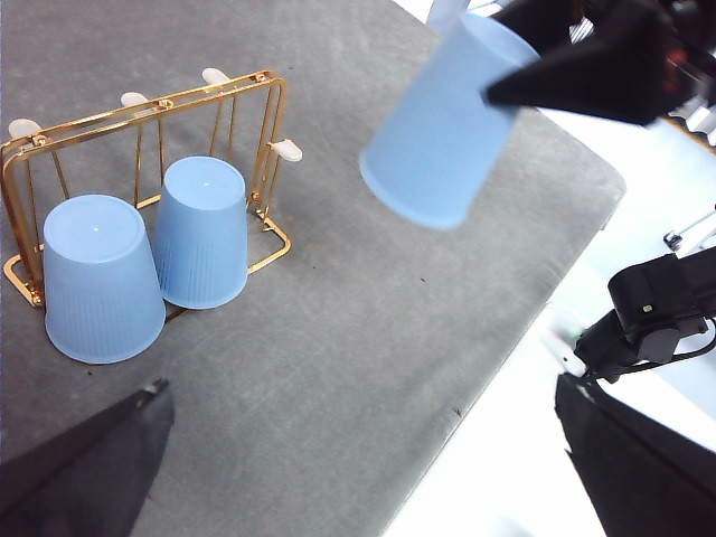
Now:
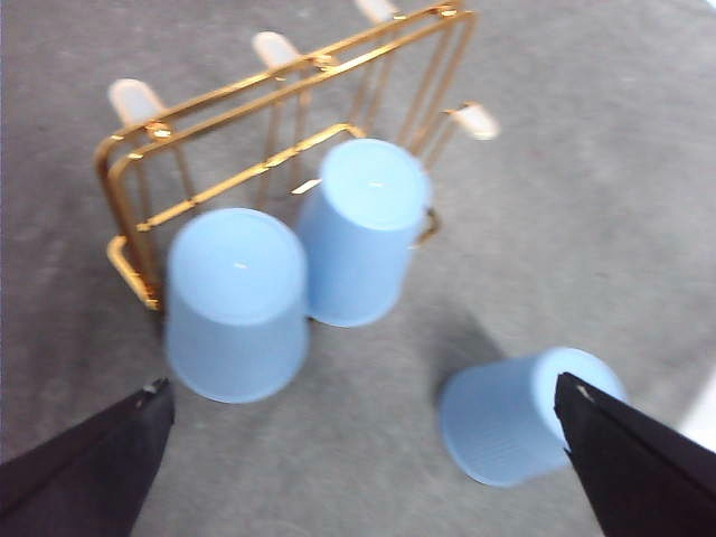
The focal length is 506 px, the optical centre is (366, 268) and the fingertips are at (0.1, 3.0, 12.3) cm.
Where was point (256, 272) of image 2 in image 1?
[107, 231]
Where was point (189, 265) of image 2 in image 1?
[56, 227]
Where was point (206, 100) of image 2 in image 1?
[77, 123]
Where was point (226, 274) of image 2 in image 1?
[84, 232]
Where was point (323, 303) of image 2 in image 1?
[175, 286]
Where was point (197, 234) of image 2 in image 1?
[64, 208]
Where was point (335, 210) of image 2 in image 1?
[174, 199]
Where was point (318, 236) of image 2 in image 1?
[166, 228]
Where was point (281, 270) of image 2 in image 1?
[127, 230]
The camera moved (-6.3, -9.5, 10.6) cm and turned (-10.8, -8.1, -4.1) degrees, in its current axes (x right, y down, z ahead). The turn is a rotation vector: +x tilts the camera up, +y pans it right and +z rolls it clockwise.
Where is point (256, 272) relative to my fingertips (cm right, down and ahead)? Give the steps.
In image 1: (107, 231)
Lens distortion: small
Corrected for the turn = (107, 231) rotated by (10.8, 8.1, 4.1) degrees = (191, 122)
Parallax in y = 122 - 272 = -150 px
Pixels from centre = 122 - 268 = -146 px
Depth = (focal length * move down - pixels from centre * move ahead) / parallax = (506 * (-9.5) - (-146) * 10.6) / (-150) = (-4807 - (-1547.6)) / (-150) = -3259.4 / (-150) = 21.7 cm
Right of the camera = (x - centre x) * depth / focal length = (256 - 366) * 21.7 / 506 = -4.7 cm
Down from the camera = (y - centre y) * depth / focal length = (272 - 268) * 21.7 / 506 = 0.2 cm
Offset = (right, down, depth) - fingertips = (-4.7, 0.2, 21.7) - (0.1, 3.0, 12.3) = (-4.8, -2.8, 9.4) cm
Between the fingers? no
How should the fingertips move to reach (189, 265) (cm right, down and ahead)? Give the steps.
In image 1: (56, 227)
Lens distortion: small
Corrected for the turn = (56, 227) rotated by (10.8, 8.1, 4.1) degrees = (145, 116)
Parallax in y = 116 - 265 = -149 px
Pixels from centre = 116 - 268 = -152 px
Depth = (focal length * move down - pixels from centre * move ahead) / parallax = (506 * (-9.5) - (-152) * 10.6) / (-149) = (-4807 - (-1611.2)) / (-149) = -3195.8 / (-149) = 21.4 cm
Right of the camera = (x - centre x) * depth / focal length = (189 - 366) * 21.4 / 506 = -7.5 cm
Down from the camera = (y - centre y) * depth / focal length = (265 - 268) * 21.4 / 506 = -0.1 cm
Offset = (right, down, depth) - fingertips = (-7.5, -0.1, 21.4) - (0.1, 3.0, 12.3) = (-7.6, -3.1, 9.1) cm
Between the fingers? no
